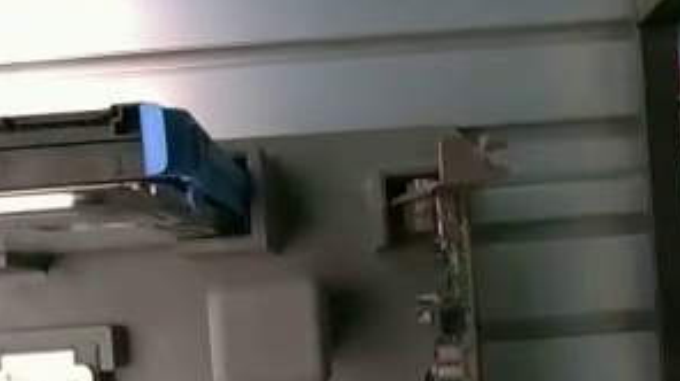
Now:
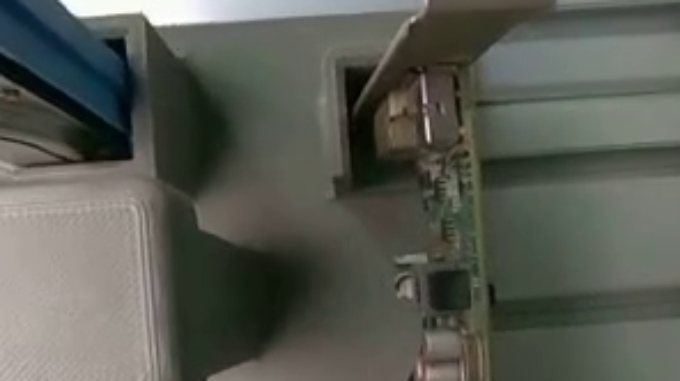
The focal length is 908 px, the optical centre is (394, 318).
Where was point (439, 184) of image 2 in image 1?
[446, 254]
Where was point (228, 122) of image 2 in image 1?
[305, 201]
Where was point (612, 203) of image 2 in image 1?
[563, 254]
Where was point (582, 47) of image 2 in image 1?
[543, 148]
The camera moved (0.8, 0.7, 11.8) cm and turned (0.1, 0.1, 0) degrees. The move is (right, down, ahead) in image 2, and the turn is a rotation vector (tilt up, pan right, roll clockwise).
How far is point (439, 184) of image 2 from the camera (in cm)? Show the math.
Match in image 1: (446, 254)
Lens distortion: small
Corrected for the turn = (446, 254) rotated by (-0.1, -0.1, 0) degrees = (444, 256)
Parallax in y = 256 − 184 = 72 px
Pixels from centre = 256 − 318 = -62 px
Depth = (focal length × move down − pixels from centre × move ahead) ÷ parallax = (908 × 0.7 − (-62) × 11.8) ÷ 72 = (635.6 − (-731.6)) ÷ 72 = 1367.2 ÷ 72 = 19.0 cm
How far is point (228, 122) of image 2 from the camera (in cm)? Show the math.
Match in image 1: (305, 201)
Lens distortion: small
Corrected for the turn = (305, 201) rotated by (-0.1, -0.1, 0) degrees = (303, 203)
Parallax in y = 203 − 122 = 81 px
Pixels from centre = 203 − 318 = -115 px
Depth = (focal length × move down − pixels from centre × move ahead) ÷ parallax = (908 × 0.7 − (-115) × 11.8) ÷ 81 = (635.6 − (-1357)) ÷ 81 = 1992.6 ÷ 81 = 24.6 cm
